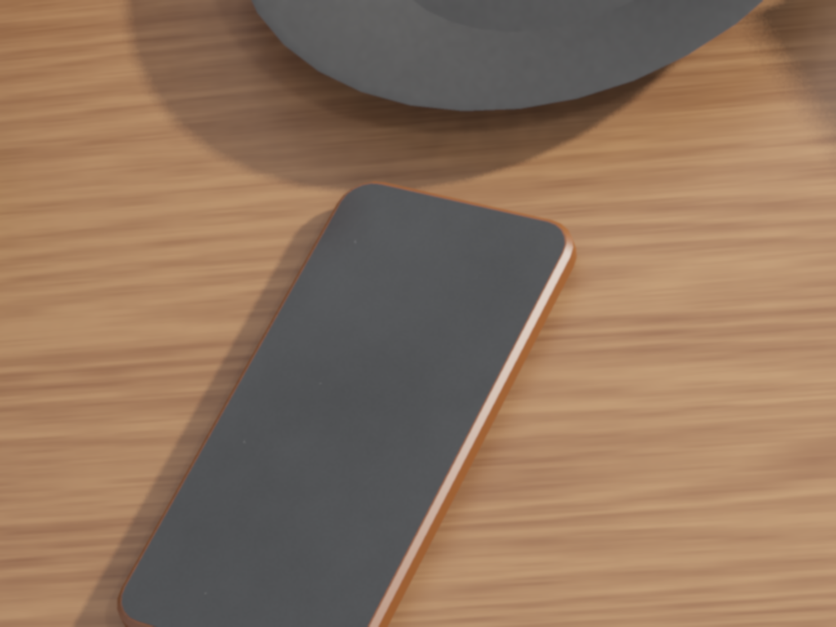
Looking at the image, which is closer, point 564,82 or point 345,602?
point 345,602

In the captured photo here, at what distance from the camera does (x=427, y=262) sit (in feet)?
3.441

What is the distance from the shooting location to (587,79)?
1062 millimetres

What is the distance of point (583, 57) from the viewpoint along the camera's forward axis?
3.523ft

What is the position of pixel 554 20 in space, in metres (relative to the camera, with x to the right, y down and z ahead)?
(0.041, -0.089, 1.097)

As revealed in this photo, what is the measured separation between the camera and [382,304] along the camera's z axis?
1.044m

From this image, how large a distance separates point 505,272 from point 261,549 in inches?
4.29

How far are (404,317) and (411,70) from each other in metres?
0.087

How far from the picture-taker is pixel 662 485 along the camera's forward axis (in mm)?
992

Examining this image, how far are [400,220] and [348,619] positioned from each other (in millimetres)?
136

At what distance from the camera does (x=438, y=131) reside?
1.089 meters

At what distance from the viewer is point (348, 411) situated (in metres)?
1.024

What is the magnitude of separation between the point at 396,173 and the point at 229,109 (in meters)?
0.064

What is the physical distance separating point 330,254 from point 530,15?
0.103 meters

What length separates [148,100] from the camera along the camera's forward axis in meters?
1.127

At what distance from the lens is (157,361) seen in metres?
1.064

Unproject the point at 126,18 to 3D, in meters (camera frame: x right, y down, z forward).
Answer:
(-0.092, -0.094, 1.151)

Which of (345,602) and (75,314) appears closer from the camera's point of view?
(345,602)

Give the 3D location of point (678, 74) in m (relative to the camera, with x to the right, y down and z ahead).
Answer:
(0.077, -0.071, 1.077)

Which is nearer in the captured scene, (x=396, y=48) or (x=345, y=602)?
(x=345, y=602)

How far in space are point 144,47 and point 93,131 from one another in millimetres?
34
